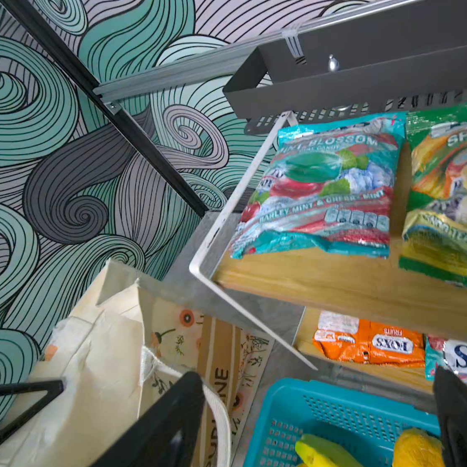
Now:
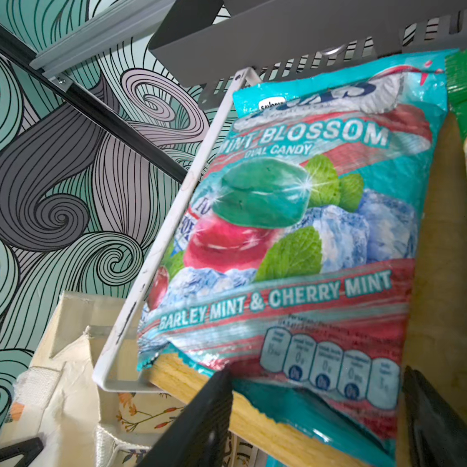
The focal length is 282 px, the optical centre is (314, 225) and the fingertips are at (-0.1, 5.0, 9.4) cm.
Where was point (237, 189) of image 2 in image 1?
[300, 166]
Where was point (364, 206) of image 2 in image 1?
[369, 167]
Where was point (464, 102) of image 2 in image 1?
[413, 135]
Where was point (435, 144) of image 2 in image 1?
[399, 149]
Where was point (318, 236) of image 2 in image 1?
[347, 181]
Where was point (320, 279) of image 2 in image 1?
[350, 194]
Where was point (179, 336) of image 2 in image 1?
[273, 221]
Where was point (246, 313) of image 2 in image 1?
[314, 207]
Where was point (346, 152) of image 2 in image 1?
[358, 147]
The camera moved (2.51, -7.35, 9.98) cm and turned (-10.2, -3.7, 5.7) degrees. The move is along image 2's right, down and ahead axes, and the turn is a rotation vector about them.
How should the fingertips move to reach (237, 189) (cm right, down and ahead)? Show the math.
Same point in image 1: (300, 166)
Lens distortion: small
With the camera's turn undone = (300, 166) rotated by (10.2, 3.7, -5.7) degrees = (309, 112)
Parallax in y = 112 - 189 = -77 px
Pixels from centre = 112 - 225 = -113 px
Depth = (focal length * move down - pixels from centre * move ahead) / parallax = (282 * (-7.35) - (-113) * 9.98) / (-77) = (-2072.7 - (-1127.74)) / (-77) = -944.96 / (-77) = 12.3 cm
Right of the camera ~ -3.4 cm
Down from the camera ~ -1.4 cm
From the fingertips = (right, down, depth) - fingertips = (-3.4, -1.4, 12.3) - (-0.1, 5.0, 9.4) = (-3.3, -6.4, 2.9) cm
Would the fingertips close on that exact spot? no
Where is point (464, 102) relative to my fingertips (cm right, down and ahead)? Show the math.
Same point in image 1: (413, 135)
Lens distortion: small, but non-square pixels can throw off triangulation
Depth ~ 12.2 cm
Right of the camera ~ 6.4 cm
Down from the camera ~ -5.0 cm
From the fingertips = (right, down, depth) - fingertips = (6.4, -5.0, 12.2) - (-0.1, 5.0, 9.4) = (6.5, -10.0, 2.8) cm
Would the fingertips close on that exact spot? no
